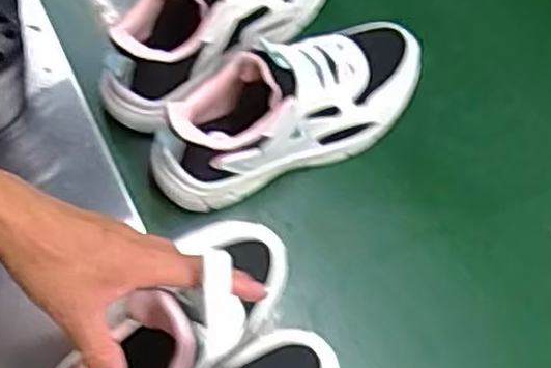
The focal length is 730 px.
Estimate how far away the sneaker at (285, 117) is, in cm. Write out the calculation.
Edges: (150, 163), (422, 52)
True size across the view ≈ 25.3 cm
Size in the image = √((422 - 150)² + (163 - 52)²) = 294 px
Distance from the camera = focal length · true size / size in the image = 730 · 25.3 / 294 = 62.8 cm
